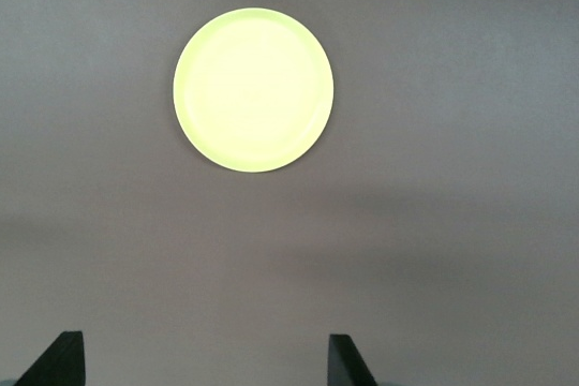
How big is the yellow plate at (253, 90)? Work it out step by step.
Actual span ~ 18.7 cm
Opposite edges: (253, 8), (253, 172)
Span in pixels = 172 - 8 = 164 px
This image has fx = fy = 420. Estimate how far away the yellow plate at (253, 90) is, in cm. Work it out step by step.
Depth = focal length * actual span / span in pixels = 420 * 18.7 / 164 = 47.9 cm
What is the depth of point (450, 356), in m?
0.556
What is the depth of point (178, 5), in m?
0.479
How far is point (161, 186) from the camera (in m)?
0.522
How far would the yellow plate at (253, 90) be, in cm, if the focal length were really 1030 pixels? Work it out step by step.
Depth = focal length * actual span / span in pixels = 1030 * 18.7 / 164 = 117.4 cm
